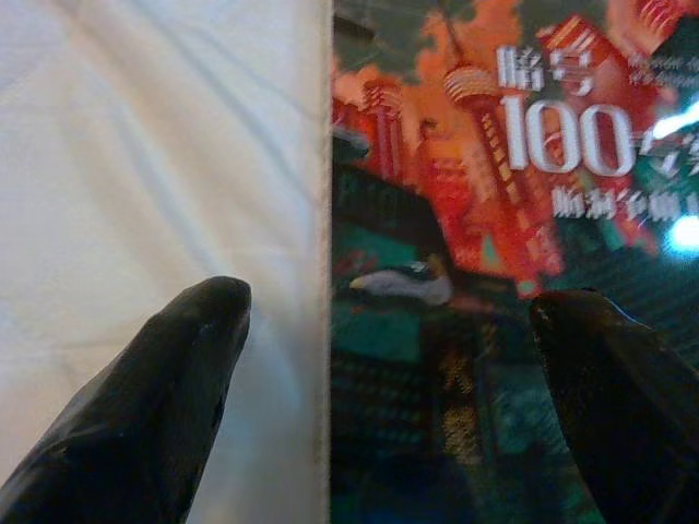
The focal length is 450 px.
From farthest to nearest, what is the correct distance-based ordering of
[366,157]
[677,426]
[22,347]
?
[366,157]
[22,347]
[677,426]

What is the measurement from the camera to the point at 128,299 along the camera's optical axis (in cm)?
11.0

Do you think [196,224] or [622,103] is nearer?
[196,224]

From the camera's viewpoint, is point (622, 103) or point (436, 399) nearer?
point (436, 399)

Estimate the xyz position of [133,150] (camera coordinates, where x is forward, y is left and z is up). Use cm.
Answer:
(12.1, 6.1, 3.2)

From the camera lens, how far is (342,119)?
0.432ft

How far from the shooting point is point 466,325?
11.9 centimetres

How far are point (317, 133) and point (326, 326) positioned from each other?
57mm

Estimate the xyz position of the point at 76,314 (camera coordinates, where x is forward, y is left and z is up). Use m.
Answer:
(0.107, 0.068, -0.012)

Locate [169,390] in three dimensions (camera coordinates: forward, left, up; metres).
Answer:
(0.061, 0.026, -0.017)

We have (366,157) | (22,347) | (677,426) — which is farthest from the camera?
(366,157)

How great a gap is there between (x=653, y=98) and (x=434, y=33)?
77 millimetres

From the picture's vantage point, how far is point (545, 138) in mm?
139

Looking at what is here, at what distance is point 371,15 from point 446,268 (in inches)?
3.37

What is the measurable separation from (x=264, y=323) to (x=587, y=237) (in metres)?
0.097

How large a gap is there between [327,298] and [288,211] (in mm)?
27

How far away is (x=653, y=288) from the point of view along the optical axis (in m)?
0.131

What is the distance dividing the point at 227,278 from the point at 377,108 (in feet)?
0.234

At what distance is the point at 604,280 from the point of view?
0.424ft

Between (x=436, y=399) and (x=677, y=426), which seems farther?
(x=436, y=399)

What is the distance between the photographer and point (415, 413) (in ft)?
0.361

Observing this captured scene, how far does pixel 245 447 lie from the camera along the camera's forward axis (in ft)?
0.331

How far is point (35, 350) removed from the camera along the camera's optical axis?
0.338ft
